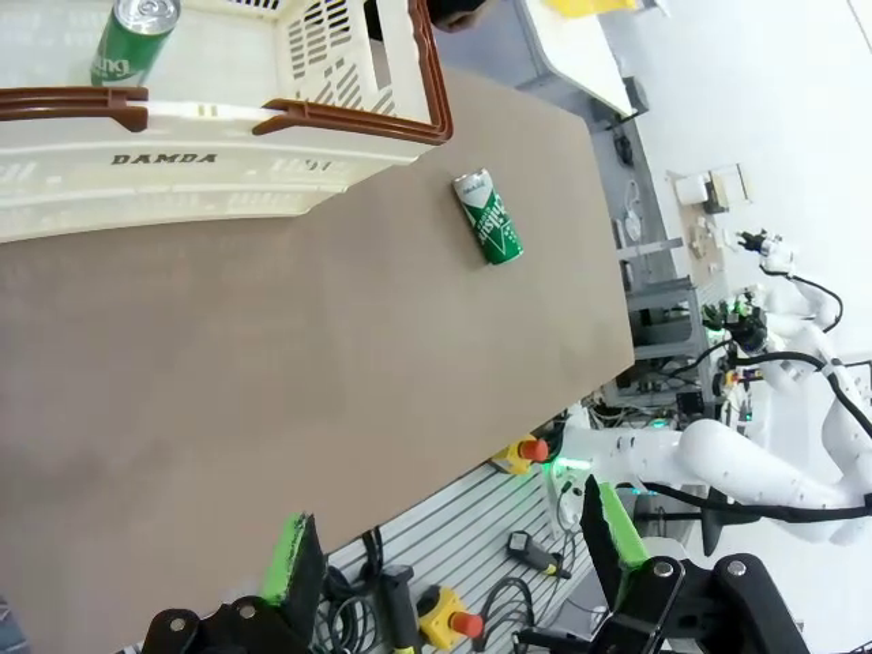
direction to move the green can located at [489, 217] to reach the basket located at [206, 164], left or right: left
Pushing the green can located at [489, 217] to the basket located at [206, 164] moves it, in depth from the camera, closer
